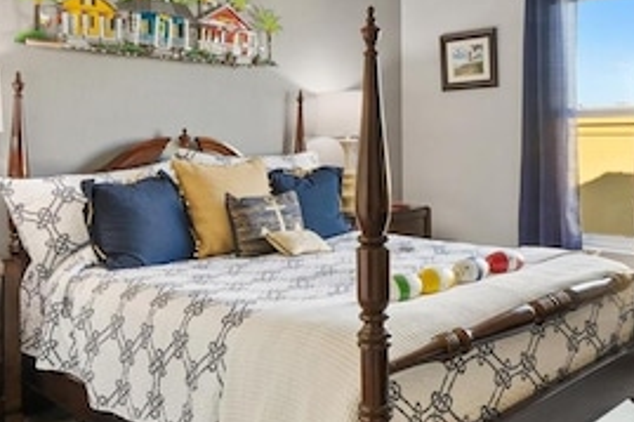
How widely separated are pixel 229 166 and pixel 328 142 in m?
1.29

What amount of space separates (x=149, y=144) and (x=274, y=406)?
2.14 metres

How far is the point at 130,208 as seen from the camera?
3139 mm

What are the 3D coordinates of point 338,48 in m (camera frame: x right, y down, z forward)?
(0.15, -1.08, 4.69)

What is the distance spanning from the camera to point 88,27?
3.64 meters

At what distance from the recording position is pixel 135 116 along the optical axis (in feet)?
12.7

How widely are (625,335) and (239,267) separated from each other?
158cm

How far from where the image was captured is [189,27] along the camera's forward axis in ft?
13.0

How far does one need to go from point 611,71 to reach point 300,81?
6.27 feet

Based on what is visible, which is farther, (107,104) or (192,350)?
(107,104)

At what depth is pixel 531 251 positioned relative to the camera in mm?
2959

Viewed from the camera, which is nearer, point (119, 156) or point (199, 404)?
point (199, 404)

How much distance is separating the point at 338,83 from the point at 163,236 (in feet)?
6.50

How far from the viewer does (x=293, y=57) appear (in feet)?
14.6

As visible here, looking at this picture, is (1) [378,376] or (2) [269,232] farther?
(2) [269,232]

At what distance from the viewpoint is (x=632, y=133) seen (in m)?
3.96

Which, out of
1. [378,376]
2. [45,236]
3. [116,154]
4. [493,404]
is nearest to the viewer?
[378,376]

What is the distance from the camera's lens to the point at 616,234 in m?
4.14

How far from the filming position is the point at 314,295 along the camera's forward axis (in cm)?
242

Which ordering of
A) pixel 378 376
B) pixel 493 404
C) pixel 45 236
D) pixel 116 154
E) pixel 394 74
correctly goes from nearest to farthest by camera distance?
1. pixel 378 376
2. pixel 493 404
3. pixel 45 236
4. pixel 116 154
5. pixel 394 74

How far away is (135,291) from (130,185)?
71 cm

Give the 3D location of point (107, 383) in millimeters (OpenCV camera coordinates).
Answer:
(-711, 592, 2737)

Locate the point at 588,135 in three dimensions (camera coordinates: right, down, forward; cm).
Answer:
(167, -46, 417)
